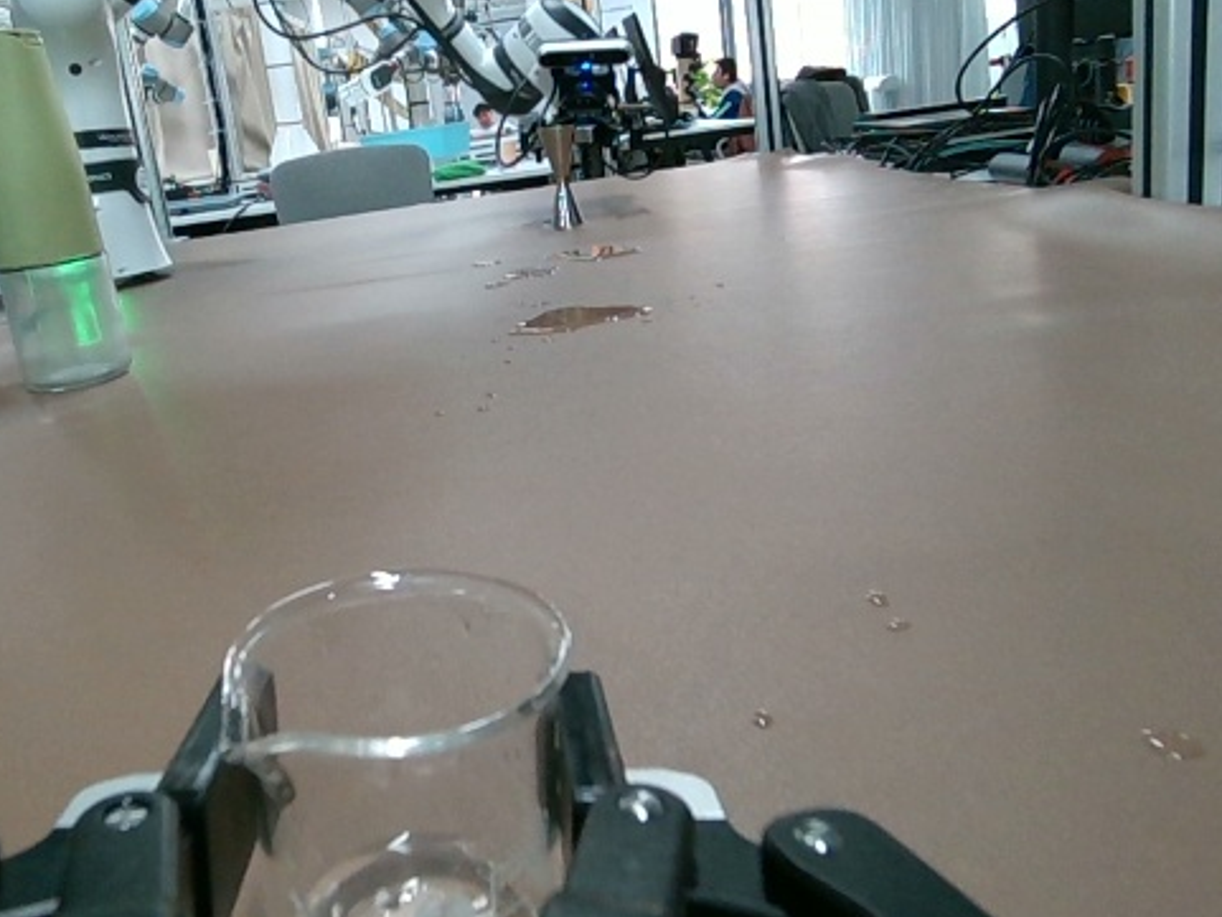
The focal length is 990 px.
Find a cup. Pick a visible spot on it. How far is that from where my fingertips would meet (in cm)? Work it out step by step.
Where the fingertips would meet: at (411, 715), depth ≈ 16.4 cm
Cup: at (387, 697), depth ≈ 16.2 cm
Ahead = object depth − fingertip depth = 16.2 − 16.4 = -0.2 cm
Right of the fingertips ≈ -0.4 cm
Down from the fingertips ≈ -0.4 cm
Straight-line distance = √(ahead² + right² + down²) = √((-0.2)² + (-0.4)² + (-0.4)²) = 0.6 cm
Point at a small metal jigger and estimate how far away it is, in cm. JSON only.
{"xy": [557, 138], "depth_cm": 113.6}
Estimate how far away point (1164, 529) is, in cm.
26.4
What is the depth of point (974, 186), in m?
1.003
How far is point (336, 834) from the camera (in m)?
0.126
